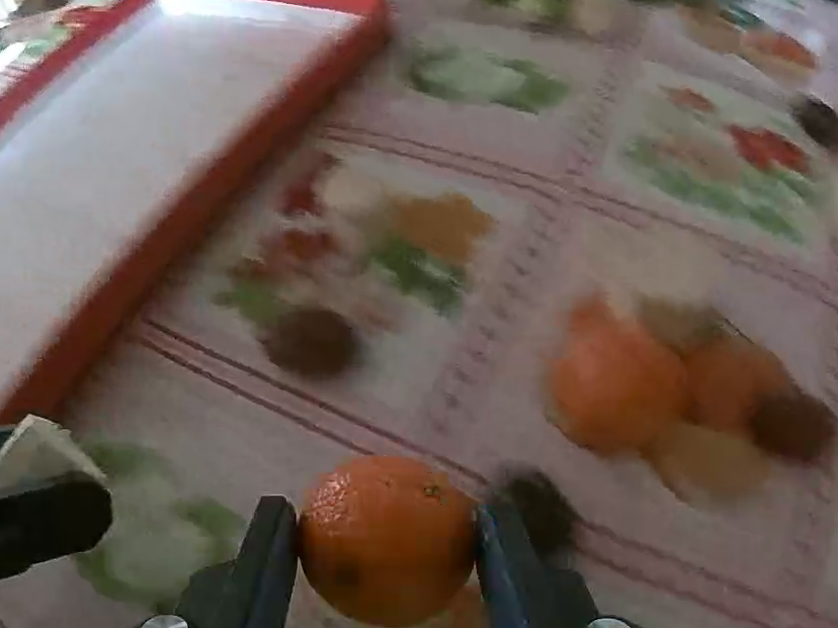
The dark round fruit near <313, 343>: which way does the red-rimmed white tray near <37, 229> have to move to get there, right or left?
right
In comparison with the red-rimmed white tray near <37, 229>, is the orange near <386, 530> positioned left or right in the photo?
right
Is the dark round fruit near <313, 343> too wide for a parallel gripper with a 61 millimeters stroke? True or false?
False
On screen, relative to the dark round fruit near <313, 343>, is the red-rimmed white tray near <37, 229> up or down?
up
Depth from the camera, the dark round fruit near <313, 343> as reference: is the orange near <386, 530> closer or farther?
closer
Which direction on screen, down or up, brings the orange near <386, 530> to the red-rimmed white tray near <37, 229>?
up
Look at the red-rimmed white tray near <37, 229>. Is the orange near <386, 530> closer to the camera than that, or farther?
closer
